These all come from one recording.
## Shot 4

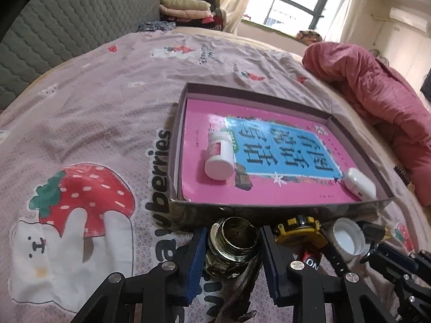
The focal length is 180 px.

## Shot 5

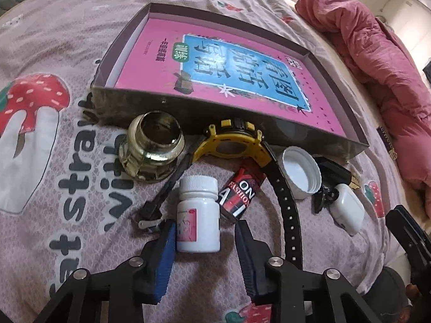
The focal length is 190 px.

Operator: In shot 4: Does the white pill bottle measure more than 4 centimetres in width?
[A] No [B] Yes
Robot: A
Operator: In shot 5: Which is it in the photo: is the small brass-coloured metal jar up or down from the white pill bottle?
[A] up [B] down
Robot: A
